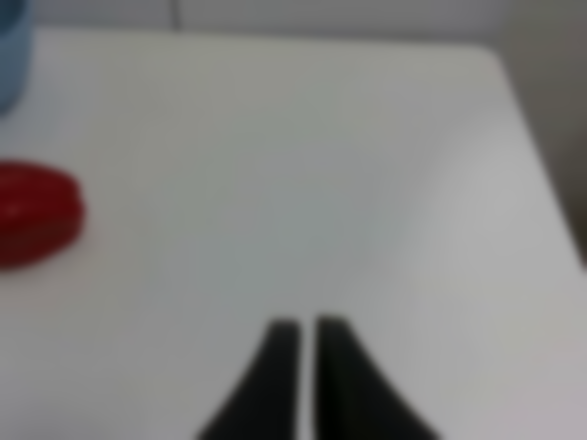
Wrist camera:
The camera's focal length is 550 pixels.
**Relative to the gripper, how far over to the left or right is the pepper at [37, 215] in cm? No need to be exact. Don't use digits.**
Left eighteen centimetres

